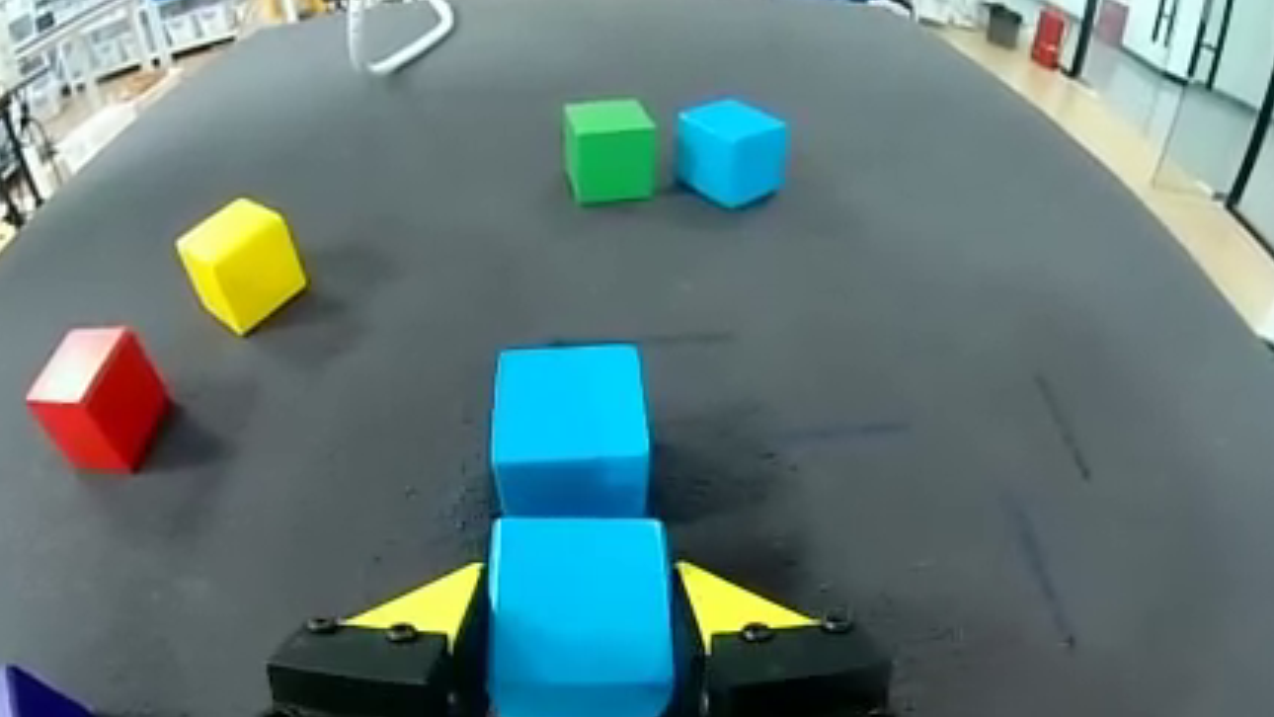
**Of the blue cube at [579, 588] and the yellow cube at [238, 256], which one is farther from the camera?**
The yellow cube

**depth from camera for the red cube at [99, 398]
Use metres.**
Roughly 0.128 m

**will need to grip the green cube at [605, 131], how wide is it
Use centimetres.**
Roughly 3.3 cm

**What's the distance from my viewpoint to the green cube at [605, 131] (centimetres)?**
Roughly 21.7 cm

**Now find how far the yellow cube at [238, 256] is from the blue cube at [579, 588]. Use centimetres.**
Roughly 15.0 cm

